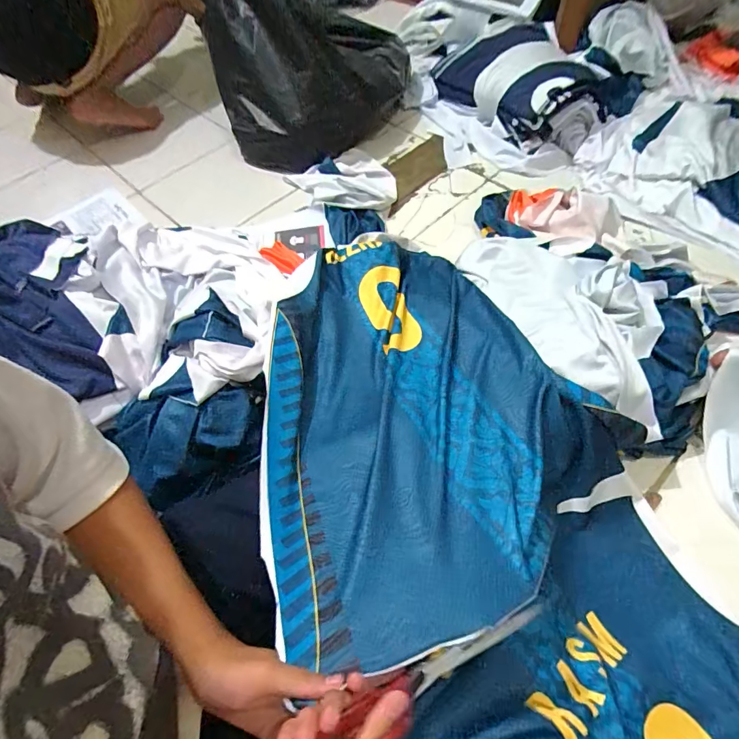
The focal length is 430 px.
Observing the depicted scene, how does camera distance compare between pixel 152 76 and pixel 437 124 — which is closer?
pixel 437 124

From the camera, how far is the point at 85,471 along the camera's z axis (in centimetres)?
37.8

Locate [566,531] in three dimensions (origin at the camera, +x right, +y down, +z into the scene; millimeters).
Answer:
(260, 214, 565)

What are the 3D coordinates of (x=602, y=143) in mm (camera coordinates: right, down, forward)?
(520, -504, 958)

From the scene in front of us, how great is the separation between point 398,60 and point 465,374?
0.903 meters

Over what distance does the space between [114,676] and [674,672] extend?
56.3 cm

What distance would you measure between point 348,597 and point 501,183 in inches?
37.84

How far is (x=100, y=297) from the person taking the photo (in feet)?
2.256

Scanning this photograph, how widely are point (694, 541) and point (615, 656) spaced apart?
0.187m

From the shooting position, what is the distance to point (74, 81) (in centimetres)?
112.9

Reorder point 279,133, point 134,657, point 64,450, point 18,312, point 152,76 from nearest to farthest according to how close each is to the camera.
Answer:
point 134,657
point 64,450
point 18,312
point 279,133
point 152,76

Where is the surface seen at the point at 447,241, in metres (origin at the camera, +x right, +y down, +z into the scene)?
(0.162, -0.265, 0.890)

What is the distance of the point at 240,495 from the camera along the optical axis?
57.4 centimetres

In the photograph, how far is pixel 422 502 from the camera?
48.1 cm

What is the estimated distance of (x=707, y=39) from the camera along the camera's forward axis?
4.225 feet

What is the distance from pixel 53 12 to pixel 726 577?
1.720 metres

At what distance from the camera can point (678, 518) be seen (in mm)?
571

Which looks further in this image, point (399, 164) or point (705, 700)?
point (399, 164)

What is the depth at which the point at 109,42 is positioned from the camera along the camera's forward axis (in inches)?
42.19

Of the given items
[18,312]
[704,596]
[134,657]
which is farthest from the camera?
[18,312]

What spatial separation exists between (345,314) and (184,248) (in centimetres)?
34.7

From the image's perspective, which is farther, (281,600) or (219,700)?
(281,600)

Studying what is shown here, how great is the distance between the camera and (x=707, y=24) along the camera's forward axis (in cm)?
124.8
